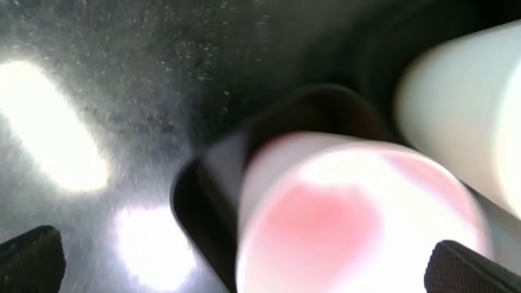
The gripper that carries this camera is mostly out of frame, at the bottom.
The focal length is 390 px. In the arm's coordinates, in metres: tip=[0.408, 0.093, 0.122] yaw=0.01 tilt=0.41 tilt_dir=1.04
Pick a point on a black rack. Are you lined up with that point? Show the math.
Black rack: pixel (204, 193)
Spot straight below the gripper: (196, 191)
Error right in the image ~ 0.004 m
Error up in the image ~ -0.002 m
Image right, in the arm's axes = (cos(yaw), sin(yaw)) = (cos(0.01), sin(0.01)) = (1.000, 0.010)
Image up, in the arm's axes = (-sin(yaw), cos(yaw)) = (-0.010, 1.000)
Move = error right * image right + error up * image up = 0.004 * (1.000, 0.010) + (-0.002) * (-0.010, 1.000) = (0.004, -0.002) m
New position = tip + move = (0.408, 0.093) + (0.004, -0.002) = (0.412, 0.091) m
Distance to move = sqrt(0.004**2 + (-0.002)**2) = 0.004 m
Lined up (within 0.02 m)? 0.004 < 0.02, so yes
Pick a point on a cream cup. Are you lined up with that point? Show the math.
Cream cup: pixel (518, 104)
Spot straight below the gripper: (196, 191)
Error right in the image ~ 0.090 m
Error up in the image ~ 0.044 m
Image right, in the arm's axes = (cos(yaw), sin(yaw)) = (cos(0.01), sin(0.01)) = (1.000, 0.010)
Image up, in the arm's axes = (-sin(yaw), cos(yaw)) = (-0.010, 1.000)
Move = error right * image right + error up * image up = 0.090 * (1.000, 0.010) + 0.044 * (-0.010, 1.000) = (0.090, 0.045) m
New position = tip + move = (0.408, 0.093) + (0.090, 0.045) = (0.498, 0.138) m
Distance to move = sqrt(0.090**2 + 0.045**2) = 0.101 m
Lined up (within 0.02 m)? 0.101 >= 0.02, so no
